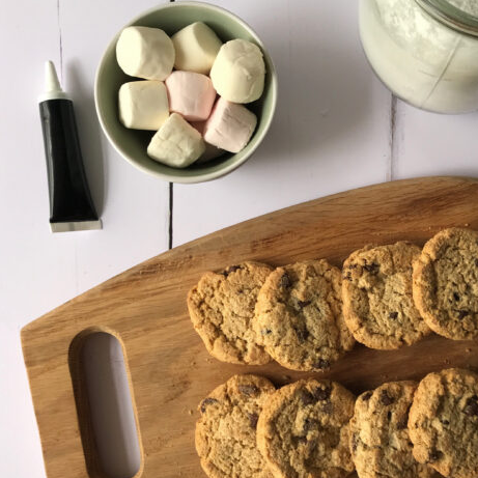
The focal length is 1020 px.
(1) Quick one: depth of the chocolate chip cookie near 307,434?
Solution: 55.0 centimetres
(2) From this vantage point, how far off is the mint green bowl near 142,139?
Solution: 55.1 centimetres
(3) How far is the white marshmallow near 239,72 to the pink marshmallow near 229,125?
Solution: 2.8 centimetres
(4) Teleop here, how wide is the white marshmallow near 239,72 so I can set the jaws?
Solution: 2.8 centimetres
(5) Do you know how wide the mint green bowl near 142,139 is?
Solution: 9.6 centimetres
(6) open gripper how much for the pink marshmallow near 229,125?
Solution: 2.6 centimetres
